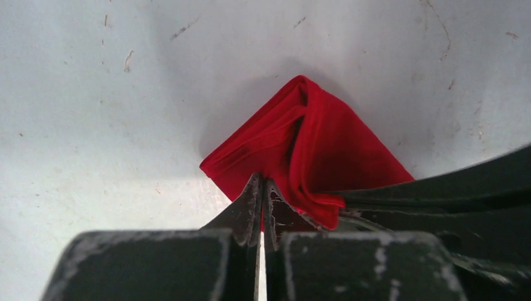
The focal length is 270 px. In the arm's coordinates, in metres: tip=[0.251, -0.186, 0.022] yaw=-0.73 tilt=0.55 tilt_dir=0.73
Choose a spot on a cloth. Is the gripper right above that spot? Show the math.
Cloth: at (305, 142)
Spot straight below the gripper: (262, 172)
Error right in the picture ≈ 0.022 m
Error up in the picture ≈ 0.024 m
Picture right, in the arm's axes = (cos(yaw), sin(yaw)) = (cos(-0.73), sin(-0.73)) = (0.745, -0.667)
Picture up, in the arm's axes = (-sin(yaw), cos(yaw)) = (0.667, 0.745)
Move = error right · picture right + error up · picture up = 0.022 · (0.745, -0.667) + 0.024 · (0.667, 0.745) = (0.032, 0.003) m
New position = tip + move = (0.251, -0.186) + (0.032, 0.003) = (0.283, -0.183) m
Length of the move = √(0.032² + 0.003²) = 0.032 m
Lined up (within 0.02 m)? 0.032 ≥ 0.02, so no
